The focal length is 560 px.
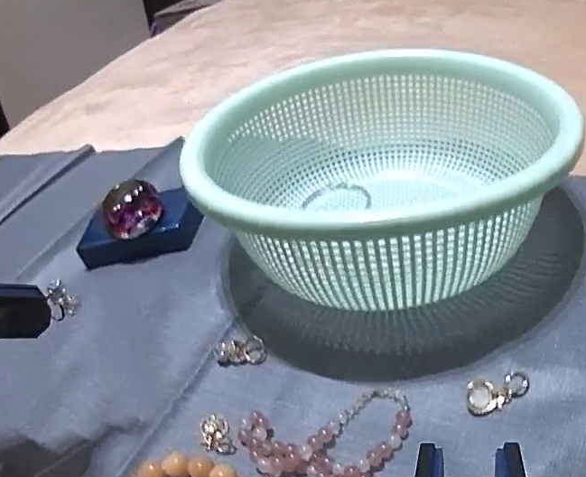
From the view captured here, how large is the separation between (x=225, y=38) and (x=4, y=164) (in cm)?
41.2

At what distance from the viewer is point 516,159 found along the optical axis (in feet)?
1.02

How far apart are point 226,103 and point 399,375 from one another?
193mm

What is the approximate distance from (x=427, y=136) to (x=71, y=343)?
10.38 inches

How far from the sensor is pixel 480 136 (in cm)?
33.8

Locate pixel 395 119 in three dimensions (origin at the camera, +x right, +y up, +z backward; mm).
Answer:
(67, 82, -372)

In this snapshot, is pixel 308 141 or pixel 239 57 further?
pixel 239 57

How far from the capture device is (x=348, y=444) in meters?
0.22

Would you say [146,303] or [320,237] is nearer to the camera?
[320,237]

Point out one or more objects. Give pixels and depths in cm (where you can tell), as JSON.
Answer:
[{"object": "mint-green mesh basket", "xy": [381, 193]}, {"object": "small gold charm", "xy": [215, 433], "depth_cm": 23.7}, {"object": "iridescent glass ball", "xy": [132, 208]}, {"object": "pink bead bracelet", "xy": [330, 460]}]

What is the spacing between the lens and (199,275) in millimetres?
333

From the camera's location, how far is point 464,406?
0.705 ft

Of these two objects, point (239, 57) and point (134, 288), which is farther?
point (239, 57)

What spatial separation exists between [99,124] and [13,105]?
1.42 metres

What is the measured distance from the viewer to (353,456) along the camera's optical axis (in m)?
0.21

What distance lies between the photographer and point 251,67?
670 mm

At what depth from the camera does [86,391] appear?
0.28m

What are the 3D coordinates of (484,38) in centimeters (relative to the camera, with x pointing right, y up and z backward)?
(21.0, 24.4, -60.4)
